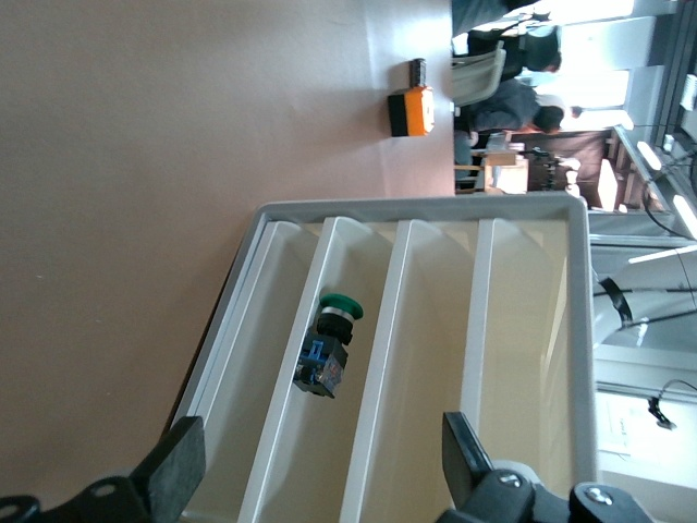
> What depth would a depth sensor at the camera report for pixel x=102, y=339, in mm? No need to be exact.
~267mm.
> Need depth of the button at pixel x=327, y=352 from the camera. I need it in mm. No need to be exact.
~323mm.
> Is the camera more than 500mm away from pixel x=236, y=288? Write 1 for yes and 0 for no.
0
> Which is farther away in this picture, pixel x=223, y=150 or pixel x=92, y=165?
Pixel x=223, y=150.
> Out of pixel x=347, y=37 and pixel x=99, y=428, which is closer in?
Pixel x=99, y=428.
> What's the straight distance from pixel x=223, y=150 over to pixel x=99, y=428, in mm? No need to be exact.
~232mm.
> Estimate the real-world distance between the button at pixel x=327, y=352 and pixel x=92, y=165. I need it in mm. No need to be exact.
~201mm.
